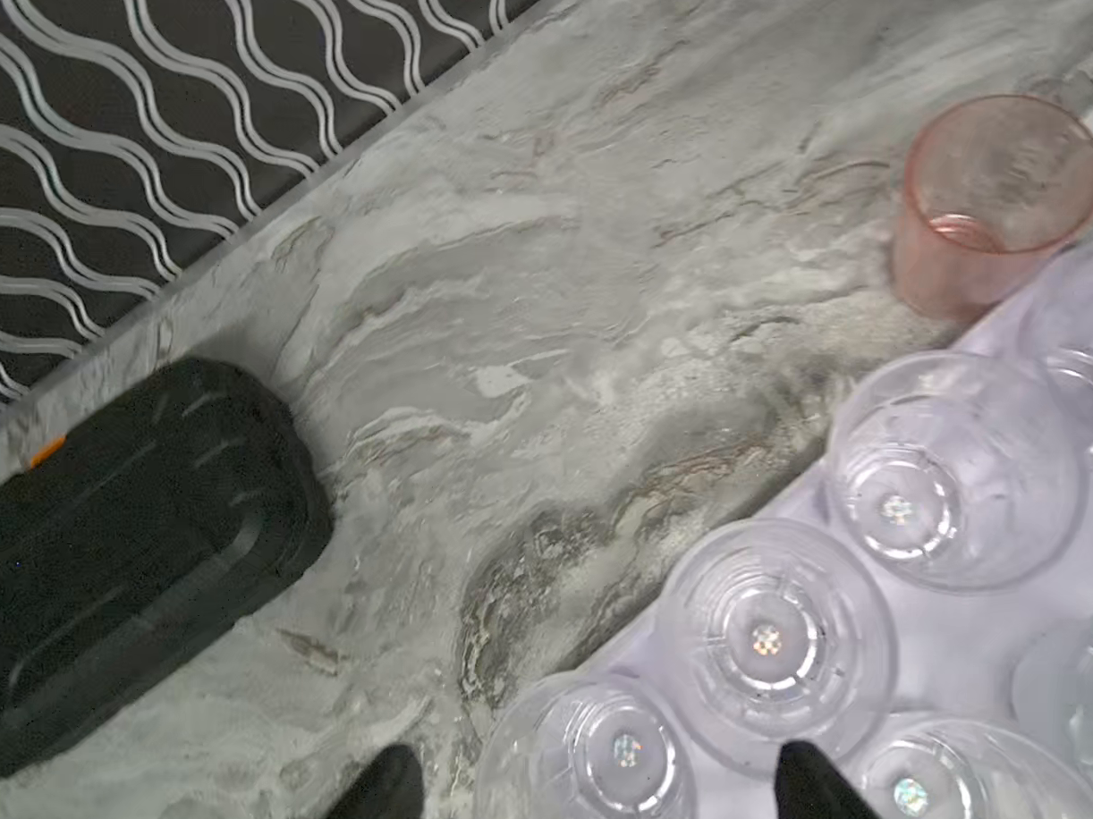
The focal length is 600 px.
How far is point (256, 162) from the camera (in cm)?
46.9
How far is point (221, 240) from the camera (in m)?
0.498
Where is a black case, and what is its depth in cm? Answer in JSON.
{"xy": [167, 520], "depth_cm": 32.4}
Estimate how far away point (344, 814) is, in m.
0.083
